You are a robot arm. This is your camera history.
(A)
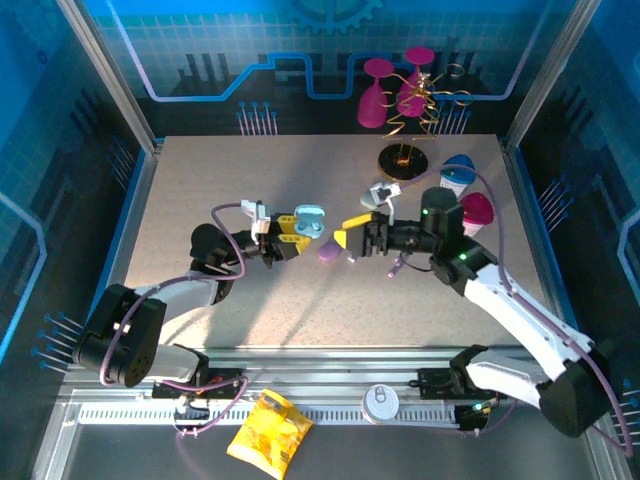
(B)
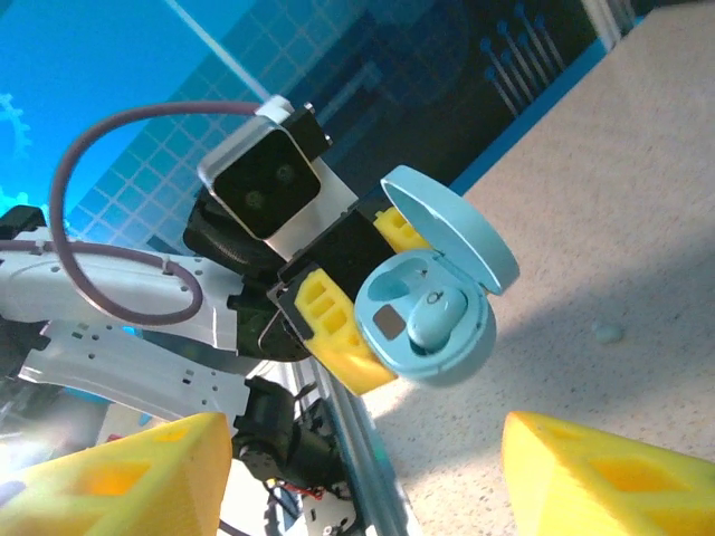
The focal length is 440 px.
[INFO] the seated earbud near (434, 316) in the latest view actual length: 2.2 centimeters
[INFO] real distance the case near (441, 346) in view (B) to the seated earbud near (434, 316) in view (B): 0.9 centimeters
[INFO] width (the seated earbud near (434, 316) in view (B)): 1.4 centimeters
